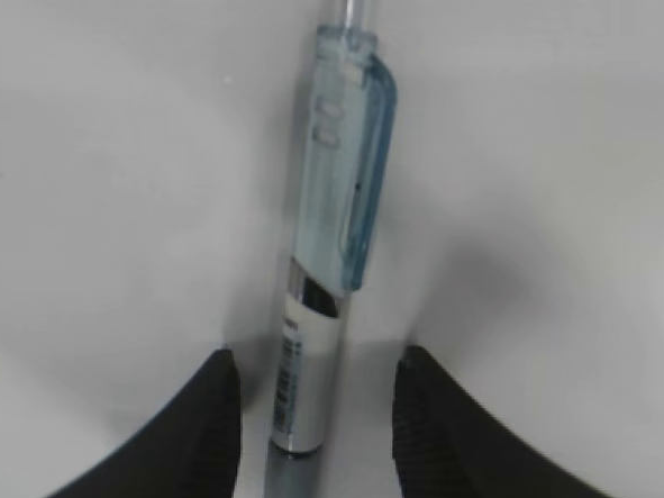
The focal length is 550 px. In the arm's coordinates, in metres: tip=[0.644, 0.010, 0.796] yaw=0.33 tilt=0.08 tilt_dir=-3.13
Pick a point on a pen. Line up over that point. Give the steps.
Pen: at (328, 305)
Going straight down, the gripper lands at: (313, 364)
Gap right in the picture ≈ 0.004 m
Gap up in the picture ≈ 0.019 m
Picture right, in the arm's axes = (cos(yaw), sin(yaw)) = (cos(0.33), sin(0.33)) = (0.946, 0.324)
Picture up, in the arm's axes = (-sin(yaw), cos(yaw)) = (-0.324, 0.946)
Move = gap right × picture right + gap up × picture up = 0.004 × (0.946, 0.324) + 0.019 × (-0.324, 0.946) = (-0.002, 0.019) m
New position = tip + move = (0.644, 0.010) + (-0.002, 0.019) = (0.642, 0.029) m
Length of the move = √((-0.002)² + 0.019²) = 0.019 m
Lined up to begin with (within 0.02 m)? 0.019 < 0.02, so yes
